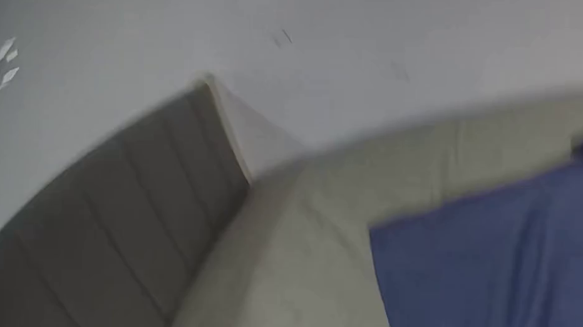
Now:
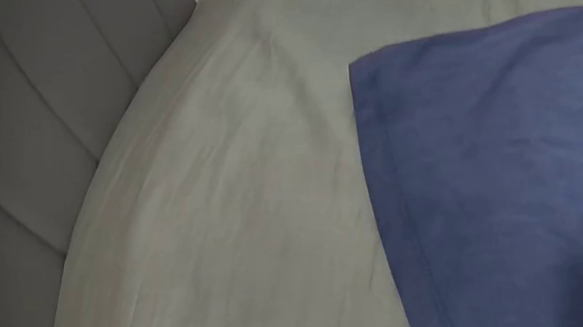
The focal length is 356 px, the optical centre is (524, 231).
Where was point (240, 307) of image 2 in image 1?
[326, 299]
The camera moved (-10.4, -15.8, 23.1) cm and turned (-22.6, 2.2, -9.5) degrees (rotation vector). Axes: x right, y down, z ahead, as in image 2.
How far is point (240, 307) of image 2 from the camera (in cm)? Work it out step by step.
Same point in image 1: (326, 299)
Lens distortion: too large to triangulate
Depth ≈ 15.7 cm
